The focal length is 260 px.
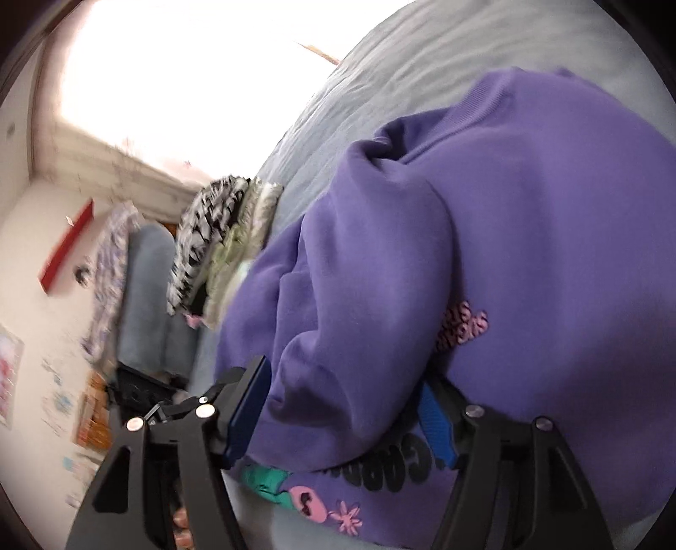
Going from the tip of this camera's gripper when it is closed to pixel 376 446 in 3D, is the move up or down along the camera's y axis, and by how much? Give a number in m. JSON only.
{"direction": "down", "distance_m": 0.044}

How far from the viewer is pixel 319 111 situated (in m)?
0.558

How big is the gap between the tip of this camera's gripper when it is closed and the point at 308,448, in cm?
5.8

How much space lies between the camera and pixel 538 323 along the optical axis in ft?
0.265

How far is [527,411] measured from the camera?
0.229 feet

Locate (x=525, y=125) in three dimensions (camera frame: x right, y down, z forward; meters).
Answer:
(0.113, -0.101, 0.102)

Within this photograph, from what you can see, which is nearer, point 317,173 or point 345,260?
point 345,260

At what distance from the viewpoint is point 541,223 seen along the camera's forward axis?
3.53 inches

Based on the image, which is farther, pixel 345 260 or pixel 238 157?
pixel 238 157

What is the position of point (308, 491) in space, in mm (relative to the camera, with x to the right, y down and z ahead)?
(-20, 130, 131)

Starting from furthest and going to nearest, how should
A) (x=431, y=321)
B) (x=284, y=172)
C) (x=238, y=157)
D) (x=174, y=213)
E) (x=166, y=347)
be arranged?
1. (x=174, y=213)
2. (x=238, y=157)
3. (x=166, y=347)
4. (x=284, y=172)
5. (x=431, y=321)

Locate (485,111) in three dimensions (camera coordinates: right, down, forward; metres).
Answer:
(0.107, -0.132, 0.133)

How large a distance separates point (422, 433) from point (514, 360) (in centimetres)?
5.2

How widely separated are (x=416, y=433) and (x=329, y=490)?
2.75 inches

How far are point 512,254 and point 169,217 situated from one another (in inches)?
73.70

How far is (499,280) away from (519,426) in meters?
0.063

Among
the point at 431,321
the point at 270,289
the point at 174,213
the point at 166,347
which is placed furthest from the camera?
the point at 174,213

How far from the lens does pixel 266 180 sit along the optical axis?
2.508 feet

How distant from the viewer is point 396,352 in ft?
0.336

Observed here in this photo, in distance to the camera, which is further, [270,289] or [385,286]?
[270,289]

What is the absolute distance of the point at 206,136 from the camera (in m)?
1.069

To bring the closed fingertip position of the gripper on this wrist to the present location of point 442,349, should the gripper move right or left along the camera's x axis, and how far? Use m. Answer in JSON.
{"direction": "right", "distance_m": 0.047}

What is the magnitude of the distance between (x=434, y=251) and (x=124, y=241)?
1.066 m

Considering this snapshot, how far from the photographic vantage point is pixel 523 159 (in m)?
0.102

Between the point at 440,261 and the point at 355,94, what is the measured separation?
49.0 cm

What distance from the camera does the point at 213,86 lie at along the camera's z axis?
2.742 feet

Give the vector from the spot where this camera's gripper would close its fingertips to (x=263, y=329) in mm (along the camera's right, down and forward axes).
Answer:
(-57, -9, 55)
